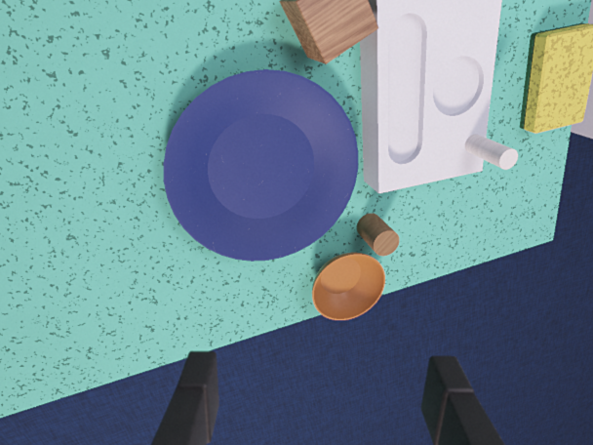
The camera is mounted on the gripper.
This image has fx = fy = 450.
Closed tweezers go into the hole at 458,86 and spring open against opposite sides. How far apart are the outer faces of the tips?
Around 52 mm
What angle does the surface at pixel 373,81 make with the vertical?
Around 1°
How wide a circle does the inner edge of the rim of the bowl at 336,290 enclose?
Around 81 mm
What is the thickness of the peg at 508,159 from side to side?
Around 18 mm
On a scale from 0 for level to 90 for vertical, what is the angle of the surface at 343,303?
Around 50°
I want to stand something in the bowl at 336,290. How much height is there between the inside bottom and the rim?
Around 26 mm
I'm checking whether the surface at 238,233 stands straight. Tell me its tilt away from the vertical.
Around 65°
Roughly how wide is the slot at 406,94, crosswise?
Around 35 mm
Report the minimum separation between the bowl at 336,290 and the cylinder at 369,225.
Around 8 mm
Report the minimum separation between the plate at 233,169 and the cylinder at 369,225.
Around 35 mm
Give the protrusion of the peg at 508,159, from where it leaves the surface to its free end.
Around 51 mm
